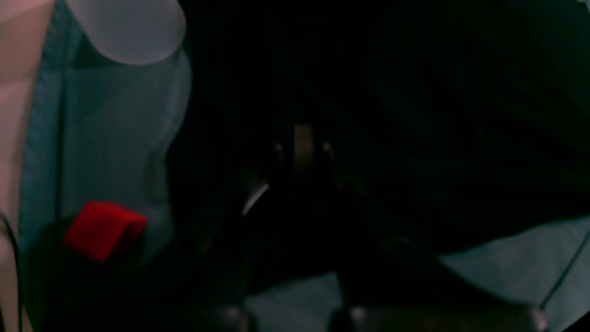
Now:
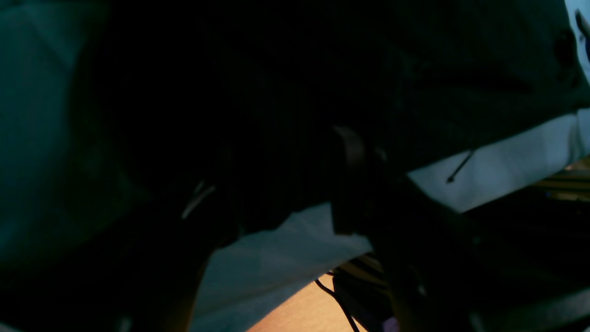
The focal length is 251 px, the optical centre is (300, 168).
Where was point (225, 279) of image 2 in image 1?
out of view
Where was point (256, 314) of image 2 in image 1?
out of view
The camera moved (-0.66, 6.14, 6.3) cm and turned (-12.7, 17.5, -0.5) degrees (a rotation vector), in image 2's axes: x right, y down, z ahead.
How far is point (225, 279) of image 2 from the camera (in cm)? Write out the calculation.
Same point in image 1: out of view, so can't triangulate
Depth ~ 15.7 cm
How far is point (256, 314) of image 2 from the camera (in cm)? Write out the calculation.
Same point in image 1: out of view, so can't triangulate
Depth ~ 17.9 cm
